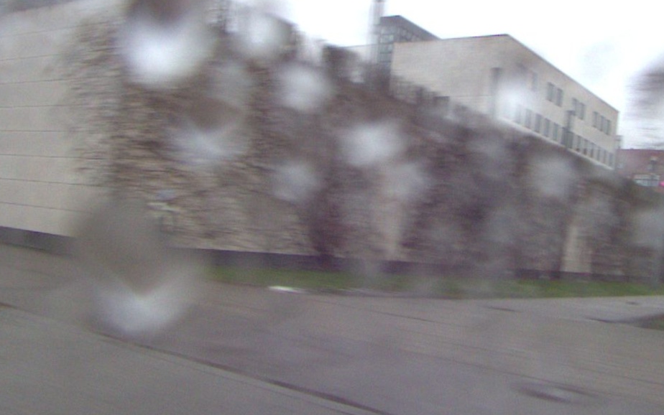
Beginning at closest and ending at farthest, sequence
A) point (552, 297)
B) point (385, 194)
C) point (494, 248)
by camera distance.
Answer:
1. point (552, 297)
2. point (385, 194)
3. point (494, 248)

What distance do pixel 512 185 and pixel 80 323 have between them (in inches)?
1036

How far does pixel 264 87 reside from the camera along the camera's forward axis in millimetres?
19634

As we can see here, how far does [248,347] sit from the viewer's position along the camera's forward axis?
742 centimetres

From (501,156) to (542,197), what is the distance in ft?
17.9

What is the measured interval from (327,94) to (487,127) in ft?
37.9

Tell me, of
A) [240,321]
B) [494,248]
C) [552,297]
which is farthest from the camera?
[494,248]

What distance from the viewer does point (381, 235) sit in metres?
24.2

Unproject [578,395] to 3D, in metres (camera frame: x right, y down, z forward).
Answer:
(2.29, 1.69, 6.35)

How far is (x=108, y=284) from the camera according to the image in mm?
12197

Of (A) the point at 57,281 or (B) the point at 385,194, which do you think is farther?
(B) the point at 385,194

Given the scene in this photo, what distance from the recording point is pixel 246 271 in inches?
690

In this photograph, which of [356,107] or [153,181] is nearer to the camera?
[153,181]

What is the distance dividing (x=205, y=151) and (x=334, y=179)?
5235mm

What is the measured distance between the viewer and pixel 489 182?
3023 centimetres

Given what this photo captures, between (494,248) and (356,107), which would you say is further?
(494,248)

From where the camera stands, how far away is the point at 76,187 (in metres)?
17.2

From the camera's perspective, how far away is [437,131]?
2669 cm

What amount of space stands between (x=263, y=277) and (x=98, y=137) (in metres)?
4.89

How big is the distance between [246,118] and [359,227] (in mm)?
5926

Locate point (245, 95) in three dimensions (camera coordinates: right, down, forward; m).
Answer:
(-2.24, -2.83, 19.15)

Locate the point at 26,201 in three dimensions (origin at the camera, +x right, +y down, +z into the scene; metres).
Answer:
(-7.61, -0.12, 18.52)

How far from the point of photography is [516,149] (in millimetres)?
32018
